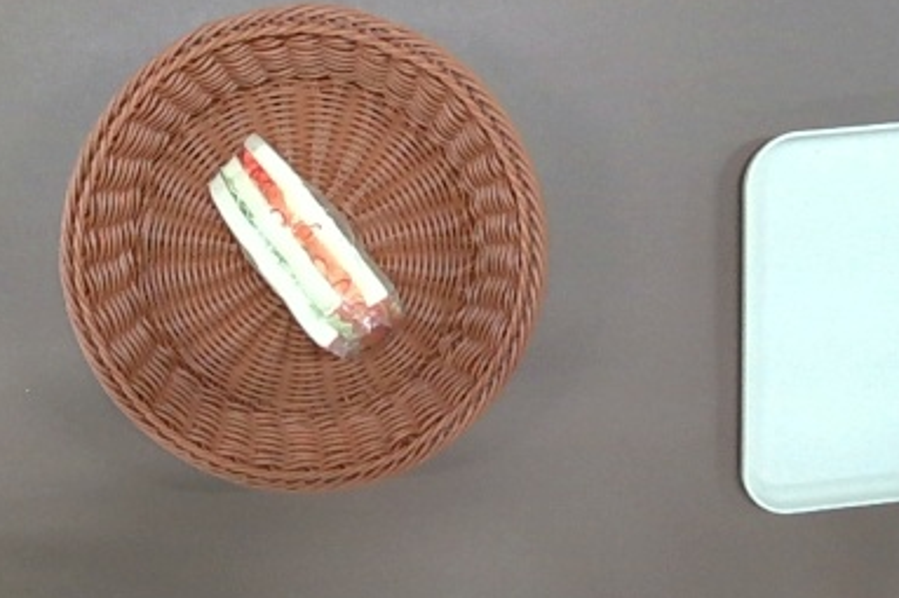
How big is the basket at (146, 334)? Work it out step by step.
True size ≈ 29.3 cm
Edges: (132, 420), (476, 77)
Size in pixels = sqrt((476 - 132)^2 + (420 - 77)^2) = 486 px
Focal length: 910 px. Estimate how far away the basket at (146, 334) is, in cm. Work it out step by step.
Distance = focal length * true size / size in pixels = 910 * 29.3 / 486 = 54.9 cm
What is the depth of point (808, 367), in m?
0.630
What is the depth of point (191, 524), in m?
0.639
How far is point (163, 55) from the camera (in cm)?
52.1
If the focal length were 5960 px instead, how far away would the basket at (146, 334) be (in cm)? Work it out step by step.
Distance = focal length * true size / size in pixels = 5960 * 29.3 / 486 = 359.3 cm
